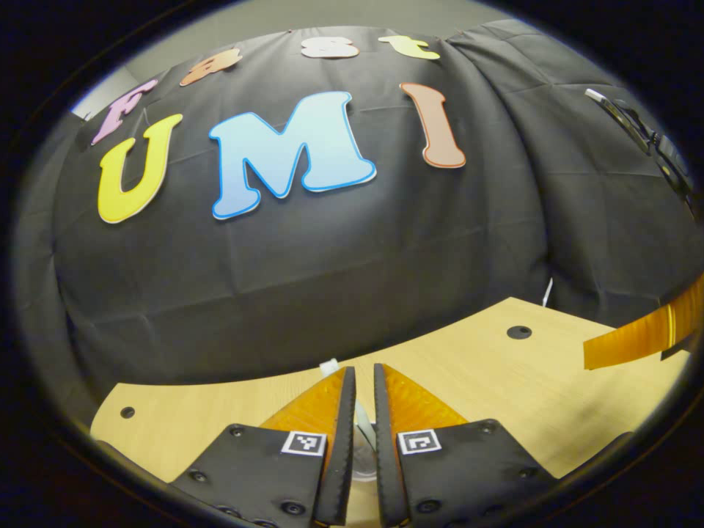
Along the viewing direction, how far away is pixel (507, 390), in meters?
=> 0.286
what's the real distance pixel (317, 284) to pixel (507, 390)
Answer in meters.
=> 0.475
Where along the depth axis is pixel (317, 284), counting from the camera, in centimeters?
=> 52.7
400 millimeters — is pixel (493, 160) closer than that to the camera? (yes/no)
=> No.
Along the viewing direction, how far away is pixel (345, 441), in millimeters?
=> 60
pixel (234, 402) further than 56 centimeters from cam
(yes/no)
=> No.
